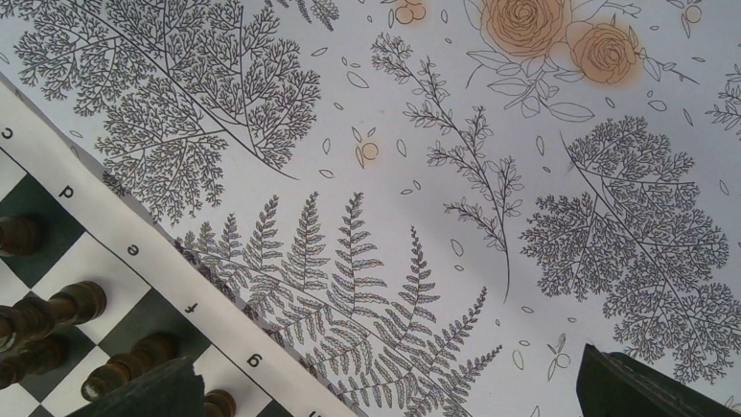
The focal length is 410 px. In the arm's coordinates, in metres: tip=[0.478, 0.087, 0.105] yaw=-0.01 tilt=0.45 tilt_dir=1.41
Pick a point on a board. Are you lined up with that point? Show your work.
Board: pixel (103, 246)
Going straight down, the gripper lands at: (388, 308)
Error right in the picture: about -0.127 m
Error up in the picture: about 0.030 m
Picture right, in the arm's axes = (cos(yaw), sin(yaw)) = (cos(-0.01), sin(-0.01)) = (1.000, -0.010)
Picture up, in the arm's axes = (-sin(yaw), cos(yaw)) = (0.010, 1.000)
Move = error right * picture right + error up * picture up = -0.127 * (1.000, -0.010) + 0.030 * (0.010, 1.000) = (-0.127, 0.031) m
New position = tip + move = (0.478, 0.087) + (-0.127, 0.031) = (0.351, 0.118) m
Distance to move = sqrt((-0.127)^2 + 0.031^2) = 0.131 m
Lined up (within 0.02 m)? 0.131 >= 0.02, so no
